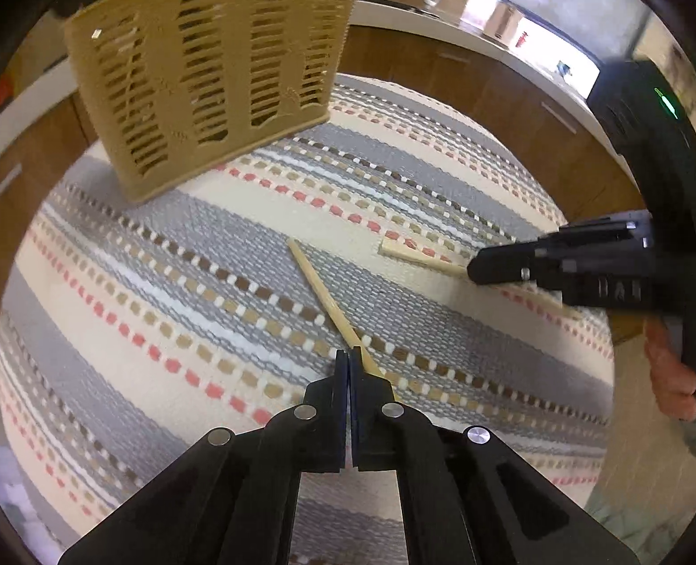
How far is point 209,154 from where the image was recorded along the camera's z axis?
15.7 centimetres

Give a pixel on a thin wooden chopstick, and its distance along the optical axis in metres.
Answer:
(325,300), 0.140 metres

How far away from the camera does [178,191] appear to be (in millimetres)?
153

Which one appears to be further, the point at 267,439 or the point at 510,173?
the point at 510,173

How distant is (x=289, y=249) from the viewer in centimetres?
15.0

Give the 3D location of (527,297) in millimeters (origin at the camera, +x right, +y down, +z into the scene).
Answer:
(134, 10, 172)

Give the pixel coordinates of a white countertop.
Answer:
(521, 64)

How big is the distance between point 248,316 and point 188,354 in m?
0.037

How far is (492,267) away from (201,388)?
16.5cm

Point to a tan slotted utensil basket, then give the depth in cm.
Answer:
(207,80), 10.9 cm

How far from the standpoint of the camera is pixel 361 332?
13.8 cm

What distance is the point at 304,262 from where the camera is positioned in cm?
14.7

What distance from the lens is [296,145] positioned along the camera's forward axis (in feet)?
0.625

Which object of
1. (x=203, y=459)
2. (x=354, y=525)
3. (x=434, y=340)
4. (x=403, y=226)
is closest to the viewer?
(x=203, y=459)

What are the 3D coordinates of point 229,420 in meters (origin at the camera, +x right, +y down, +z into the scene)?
(-0.055, 0.063, 0.106)

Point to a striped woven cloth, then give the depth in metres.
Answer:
(171, 280), 0.128 metres

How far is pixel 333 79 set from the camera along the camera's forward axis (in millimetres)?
176

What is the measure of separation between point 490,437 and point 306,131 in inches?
9.11

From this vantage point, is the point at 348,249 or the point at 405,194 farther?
the point at 405,194

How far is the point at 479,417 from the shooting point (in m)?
0.128

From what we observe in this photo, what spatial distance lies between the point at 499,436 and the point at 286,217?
0.185 meters
